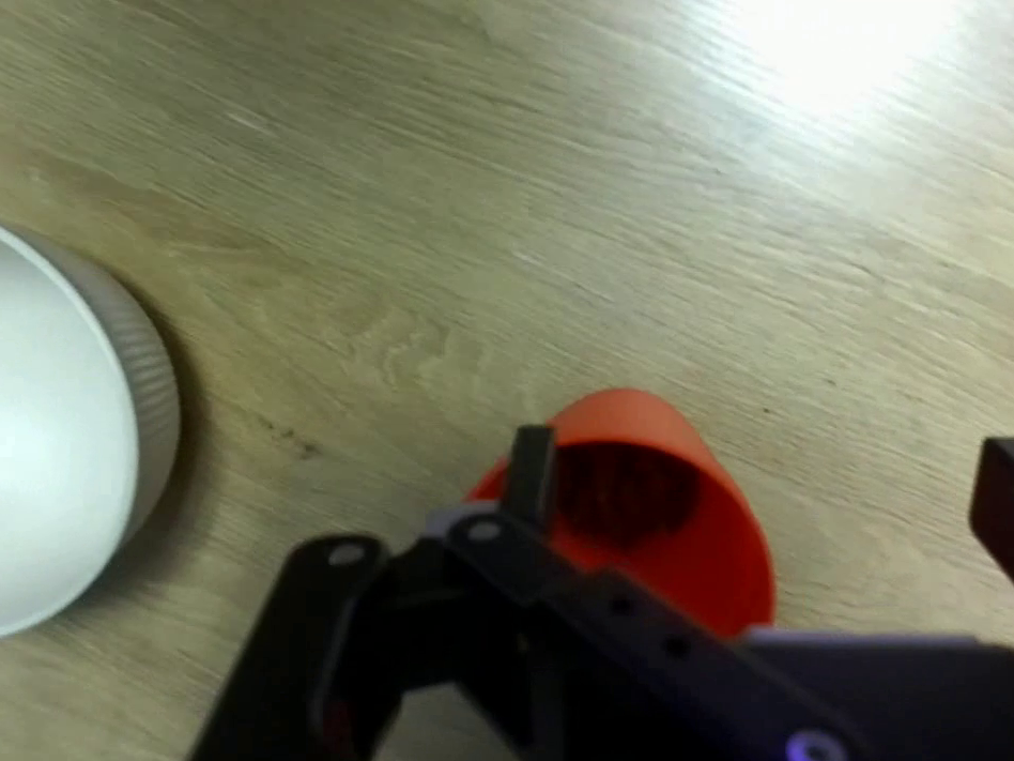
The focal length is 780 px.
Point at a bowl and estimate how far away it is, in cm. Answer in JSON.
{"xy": [20, 429], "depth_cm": 31.1}
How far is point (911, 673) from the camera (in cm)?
9.1
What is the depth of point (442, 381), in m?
0.302
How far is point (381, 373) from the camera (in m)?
0.302
